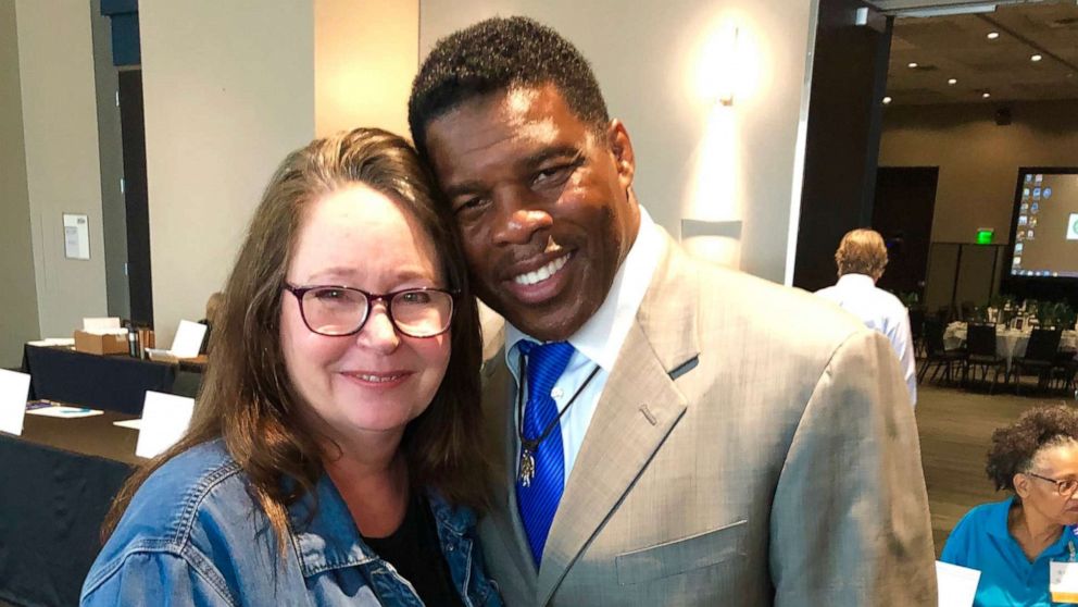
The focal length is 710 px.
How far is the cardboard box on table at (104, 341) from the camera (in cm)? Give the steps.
Edges: (74, 342), (129, 344)
Actual size ~ 34.3 cm
Size in the image = sqrt((129 - 74)**2 + (344 - 342)**2) = 55 px
Depth = focal length * actual size / size in the image = 710 * 34.3 / 55 = 442.8 cm
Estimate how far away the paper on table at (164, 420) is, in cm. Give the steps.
Edges: (165, 393), (150, 459)
Actual size ~ 24.0 cm
Size in the image = sqrt((165 - 150)**2 + (459 - 393)**2) = 68 px
Depth = focal length * actual size / size in the image = 710 * 24.0 / 68 = 250.6 cm
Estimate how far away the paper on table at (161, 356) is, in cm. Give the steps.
Edges: (145, 354), (177, 357)
Actual size ~ 20.3 cm
Size in the image = sqrt((177 - 145)**2 + (357 - 354)**2) = 32 px
Depth = focal length * actual size / size in the image = 710 * 20.3 / 32 = 450.4 cm
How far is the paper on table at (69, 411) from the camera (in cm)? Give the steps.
Edges: (34, 408), (101, 415)
Actual size ~ 33.3 cm
Size in the image = sqrt((101 - 34)**2 + (415 - 408)**2) = 67 px
Depth = focal length * actual size / size in the image = 710 * 33.3 / 67 = 352.9 cm
